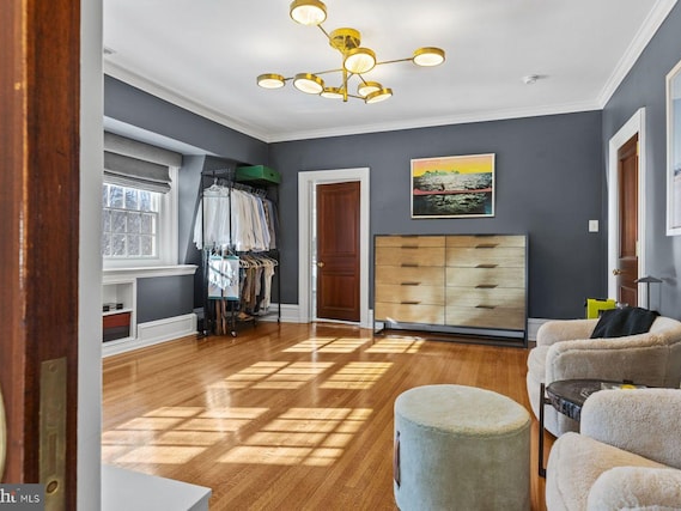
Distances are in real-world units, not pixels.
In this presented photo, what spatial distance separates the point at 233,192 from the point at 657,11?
165 inches

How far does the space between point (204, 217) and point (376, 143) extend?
238cm

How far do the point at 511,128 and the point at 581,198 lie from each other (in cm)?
110

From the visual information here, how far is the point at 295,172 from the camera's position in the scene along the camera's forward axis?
5.88 m

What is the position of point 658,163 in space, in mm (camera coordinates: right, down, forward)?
(2055, -594, 2673)

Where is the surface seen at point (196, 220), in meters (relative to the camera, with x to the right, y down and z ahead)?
(-1.74, -0.42, 5.06)

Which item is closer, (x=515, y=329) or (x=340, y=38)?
(x=340, y=38)

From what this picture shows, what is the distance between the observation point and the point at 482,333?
5049mm

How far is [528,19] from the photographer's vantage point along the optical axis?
290 centimetres

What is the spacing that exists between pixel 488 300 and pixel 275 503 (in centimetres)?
340

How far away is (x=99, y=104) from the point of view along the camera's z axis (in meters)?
0.52

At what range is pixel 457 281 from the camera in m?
4.65

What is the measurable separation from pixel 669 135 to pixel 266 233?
429 cm

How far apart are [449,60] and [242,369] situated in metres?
3.20

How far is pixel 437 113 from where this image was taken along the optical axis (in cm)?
491

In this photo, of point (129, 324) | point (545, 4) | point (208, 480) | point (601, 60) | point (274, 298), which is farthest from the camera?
point (274, 298)

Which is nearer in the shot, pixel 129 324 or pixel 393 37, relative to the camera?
pixel 393 37

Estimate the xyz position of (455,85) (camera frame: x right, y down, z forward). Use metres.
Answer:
(1.12, -1.66, 4.07)

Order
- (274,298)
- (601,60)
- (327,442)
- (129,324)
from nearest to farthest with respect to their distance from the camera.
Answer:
(327,442) → (601,60) → (129,324) → (274,298)

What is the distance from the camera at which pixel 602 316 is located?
2688 mm

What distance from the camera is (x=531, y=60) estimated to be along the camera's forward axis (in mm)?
3535

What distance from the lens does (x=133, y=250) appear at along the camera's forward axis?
463cm

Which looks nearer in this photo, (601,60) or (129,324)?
(601,60)
